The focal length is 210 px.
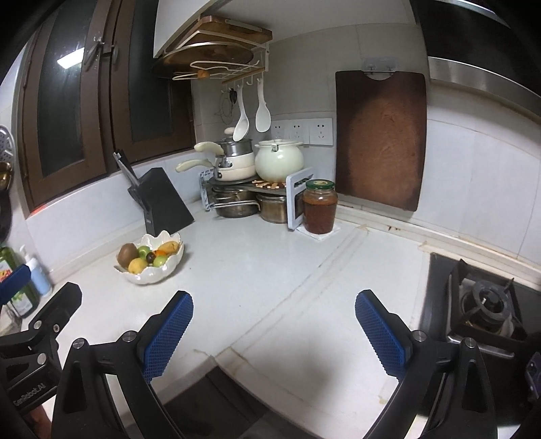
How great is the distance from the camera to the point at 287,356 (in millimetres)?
276

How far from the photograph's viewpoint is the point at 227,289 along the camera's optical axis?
420 millimetres

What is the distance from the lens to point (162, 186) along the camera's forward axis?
58.7 centimetres

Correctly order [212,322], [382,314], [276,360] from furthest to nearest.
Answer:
[212,322]
[276,360]
[382,314]

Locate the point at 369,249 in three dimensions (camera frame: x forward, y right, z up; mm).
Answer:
(512, 254, -47)

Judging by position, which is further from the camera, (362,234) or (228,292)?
(362,234)

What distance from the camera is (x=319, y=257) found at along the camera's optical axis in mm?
505

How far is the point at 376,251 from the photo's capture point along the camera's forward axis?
0.500m

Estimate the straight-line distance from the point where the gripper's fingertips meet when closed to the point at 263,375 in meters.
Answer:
0.208

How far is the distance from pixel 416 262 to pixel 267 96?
745 mm

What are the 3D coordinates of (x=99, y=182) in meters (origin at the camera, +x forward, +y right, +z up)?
(0.493, -0.572, 0.163)

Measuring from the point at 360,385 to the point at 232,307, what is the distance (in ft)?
0.873

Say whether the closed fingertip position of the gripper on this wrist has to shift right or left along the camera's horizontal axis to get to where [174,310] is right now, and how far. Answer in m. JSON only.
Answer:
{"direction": "left", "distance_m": 0.048}

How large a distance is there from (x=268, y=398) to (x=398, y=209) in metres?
0.586

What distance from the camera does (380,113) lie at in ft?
1.446

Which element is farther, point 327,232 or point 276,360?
point 327,232

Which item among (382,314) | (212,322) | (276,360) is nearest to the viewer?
(382,314)

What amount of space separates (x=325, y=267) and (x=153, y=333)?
0.432 meters

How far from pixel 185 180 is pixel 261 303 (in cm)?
60.5

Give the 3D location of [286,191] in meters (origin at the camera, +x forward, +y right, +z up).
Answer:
(0.570, 0.036, 0.111)

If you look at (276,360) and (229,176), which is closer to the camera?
(276,360)

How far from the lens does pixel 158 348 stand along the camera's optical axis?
0.220 feet

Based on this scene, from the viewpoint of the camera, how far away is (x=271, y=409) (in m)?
0.208

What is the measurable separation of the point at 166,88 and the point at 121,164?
42.0cm

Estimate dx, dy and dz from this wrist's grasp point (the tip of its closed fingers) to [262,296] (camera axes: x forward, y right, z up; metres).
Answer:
(0.270, -0.022, -0.091)

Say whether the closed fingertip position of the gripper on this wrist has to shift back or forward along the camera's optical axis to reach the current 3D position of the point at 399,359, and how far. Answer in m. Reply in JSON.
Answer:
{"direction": "back", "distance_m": 0.072}

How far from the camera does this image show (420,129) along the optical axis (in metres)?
0.386
